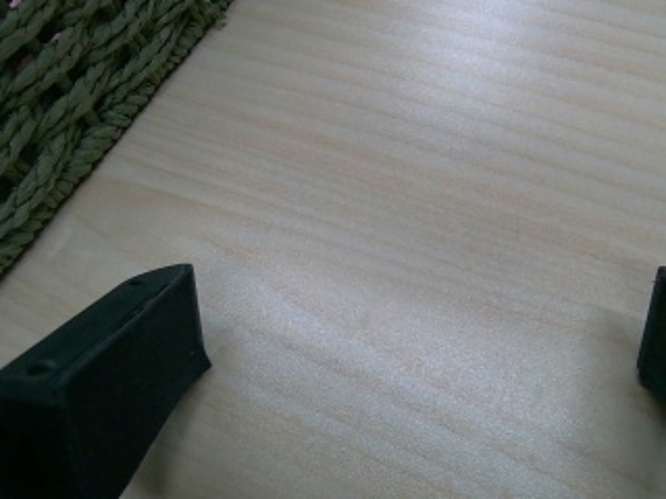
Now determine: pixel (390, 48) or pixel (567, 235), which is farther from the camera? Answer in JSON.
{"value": "pixel (390, 48)"}
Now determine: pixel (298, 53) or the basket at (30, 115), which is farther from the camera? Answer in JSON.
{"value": "pixel (298, 53)"}
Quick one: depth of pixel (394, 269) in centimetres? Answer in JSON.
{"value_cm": 10.6}
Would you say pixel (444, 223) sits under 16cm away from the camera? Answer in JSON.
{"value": true}
